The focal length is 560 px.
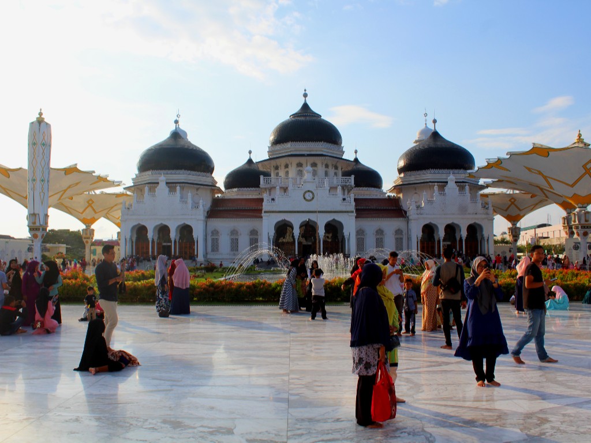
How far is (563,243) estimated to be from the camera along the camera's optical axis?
7325 cm

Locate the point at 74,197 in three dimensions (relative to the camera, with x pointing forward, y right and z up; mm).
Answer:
(47219, -18566, 2014)

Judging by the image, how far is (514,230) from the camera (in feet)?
162

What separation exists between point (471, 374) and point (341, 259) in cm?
3112

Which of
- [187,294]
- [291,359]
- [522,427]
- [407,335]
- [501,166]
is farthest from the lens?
[501,166]

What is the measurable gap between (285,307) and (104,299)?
22.0ft

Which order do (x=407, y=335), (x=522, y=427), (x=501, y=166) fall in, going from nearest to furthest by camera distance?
(x=522, y=427), (x=407, y=335), (x=501, y=166)

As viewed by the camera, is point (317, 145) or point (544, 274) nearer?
point (544, 274)

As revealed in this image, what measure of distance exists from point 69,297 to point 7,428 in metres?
14.0

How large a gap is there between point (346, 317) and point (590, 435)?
8593 mm

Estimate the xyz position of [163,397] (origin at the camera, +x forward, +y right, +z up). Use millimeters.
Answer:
(5918, -1396, -1852)

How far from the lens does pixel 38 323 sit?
10.9 metres

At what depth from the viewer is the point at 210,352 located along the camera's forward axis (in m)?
8.49

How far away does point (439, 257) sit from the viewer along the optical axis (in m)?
40.1

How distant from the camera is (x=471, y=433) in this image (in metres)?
4.75

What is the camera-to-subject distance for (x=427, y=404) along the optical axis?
5.69 m

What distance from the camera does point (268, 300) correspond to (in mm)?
17828

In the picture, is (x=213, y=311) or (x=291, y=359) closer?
(x=291, y=359)

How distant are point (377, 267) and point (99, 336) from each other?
3987 millimetres

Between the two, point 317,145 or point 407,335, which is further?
point 317,145

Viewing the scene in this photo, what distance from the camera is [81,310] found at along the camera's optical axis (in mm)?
15281

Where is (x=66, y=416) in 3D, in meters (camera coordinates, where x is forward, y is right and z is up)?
(5.24, -2.14, -1.82)

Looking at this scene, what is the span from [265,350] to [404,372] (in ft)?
7.97
